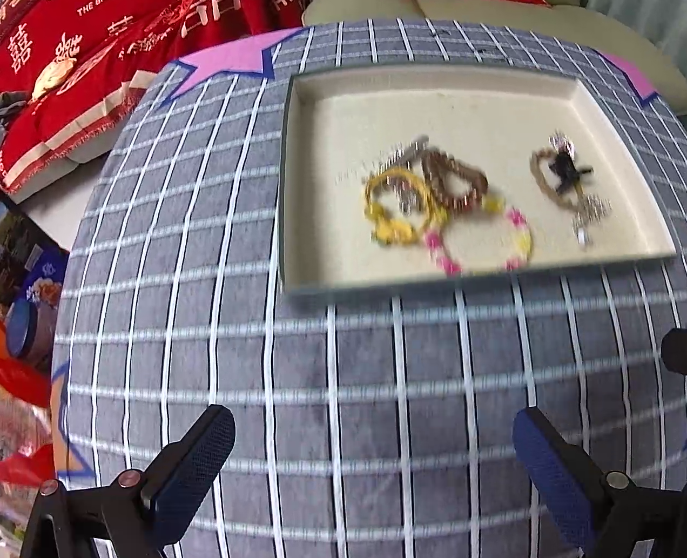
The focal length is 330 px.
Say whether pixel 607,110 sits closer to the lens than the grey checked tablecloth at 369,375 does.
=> No
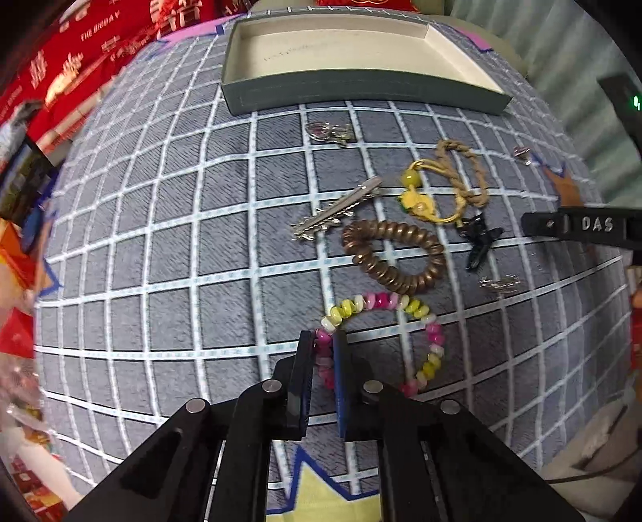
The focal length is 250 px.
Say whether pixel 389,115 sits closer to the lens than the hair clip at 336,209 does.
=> No
